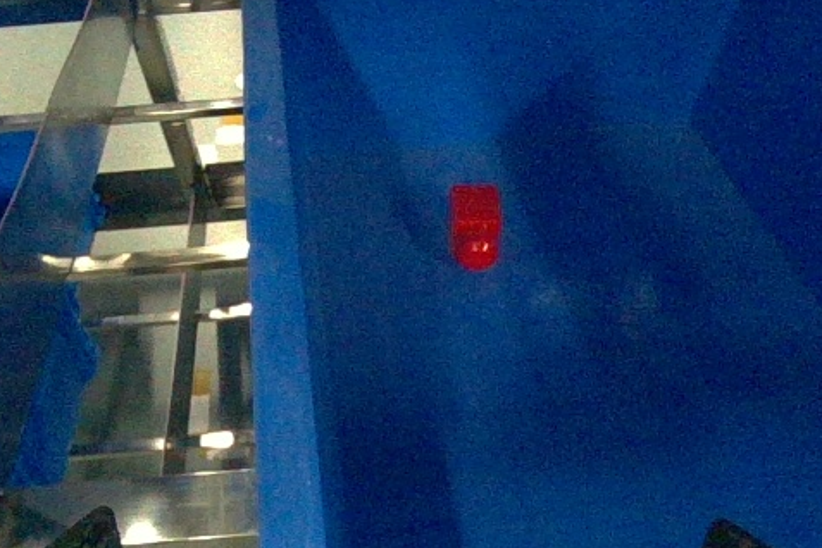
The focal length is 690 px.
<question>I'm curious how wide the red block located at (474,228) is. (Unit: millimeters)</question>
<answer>I'd say 35 mm.</answer>
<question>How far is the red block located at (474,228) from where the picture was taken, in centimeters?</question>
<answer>It's about 45.3 cm away.</answer>
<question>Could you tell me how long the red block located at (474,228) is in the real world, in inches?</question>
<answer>Roughly 2.4 in at its longest.</answer>
